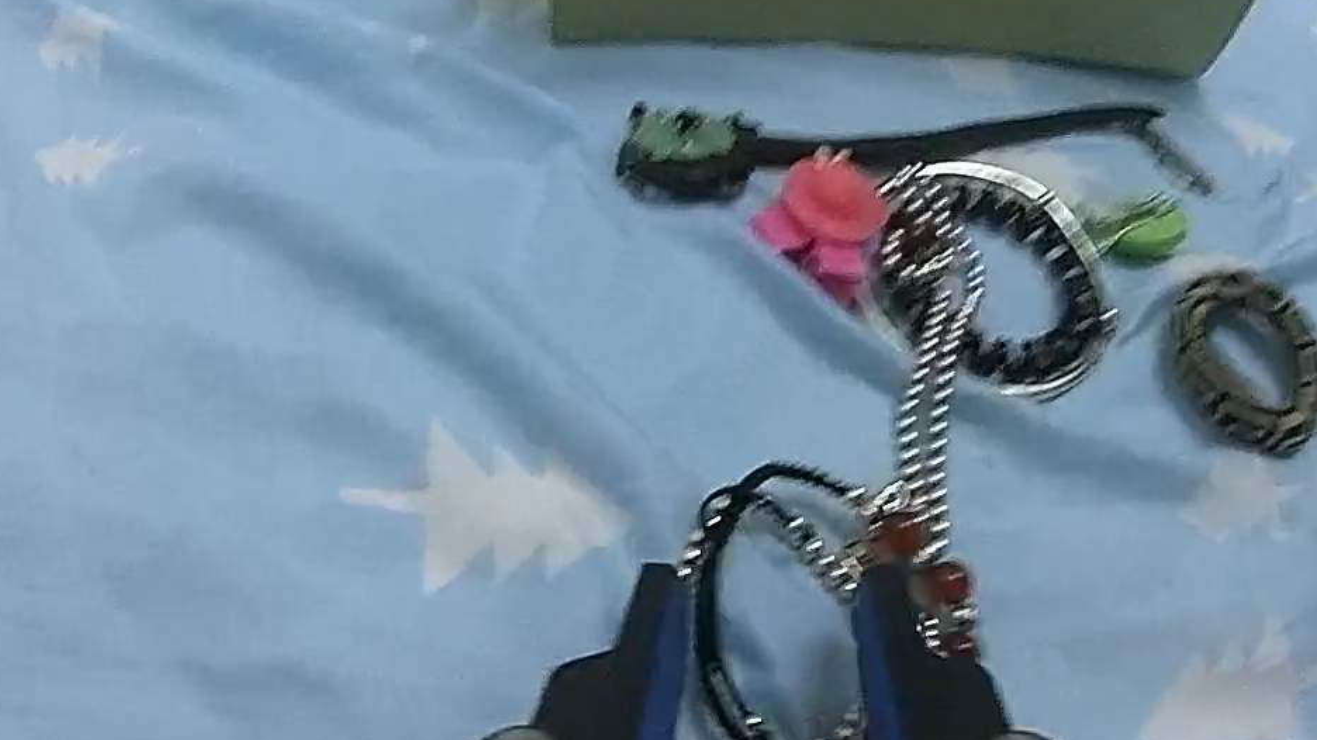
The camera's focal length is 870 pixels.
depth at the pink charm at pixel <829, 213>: 18 centimeters.
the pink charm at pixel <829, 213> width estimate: 2 centimeters.
